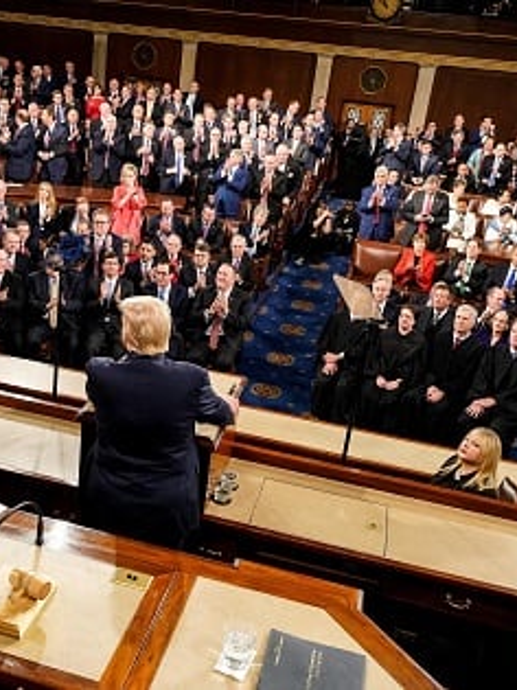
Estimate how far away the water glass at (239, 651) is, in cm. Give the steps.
Opposite edges: (247, 629), (230, 678)
True span ≈ 13.3 cm
Span in the image = √((247 − 230)² + (678 − 629)²) = 52 px
Focal length ≈ 810 px
Distance = focal length × true span / span in the image = 810 × 13.3 / 52 = 207.2 cm
